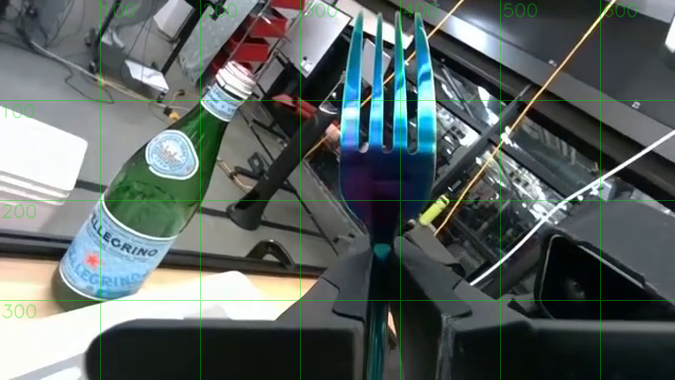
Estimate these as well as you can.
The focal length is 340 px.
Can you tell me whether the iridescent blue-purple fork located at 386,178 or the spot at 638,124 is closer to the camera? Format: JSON {"estimate": "iridescent blue-purple fork located at 386,178"}
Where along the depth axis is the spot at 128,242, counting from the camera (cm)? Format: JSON {"estimate_cm": 31}
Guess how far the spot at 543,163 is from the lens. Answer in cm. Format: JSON {"estimate_cm": 319}
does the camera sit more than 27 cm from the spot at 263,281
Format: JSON {"estimate": true}
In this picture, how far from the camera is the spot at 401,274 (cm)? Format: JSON {"estimate_cm": 8}
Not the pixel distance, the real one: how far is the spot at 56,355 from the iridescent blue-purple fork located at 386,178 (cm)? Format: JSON {"estimate_cm": 36}
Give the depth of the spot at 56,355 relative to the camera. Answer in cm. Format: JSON {"estimate_cm": 29}
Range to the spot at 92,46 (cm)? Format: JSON {"estimate_cm": 268}
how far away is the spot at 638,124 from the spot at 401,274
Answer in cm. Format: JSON {"estimate_cm": 344}
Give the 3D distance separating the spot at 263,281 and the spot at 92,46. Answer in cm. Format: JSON {"estimate_cm": 308}
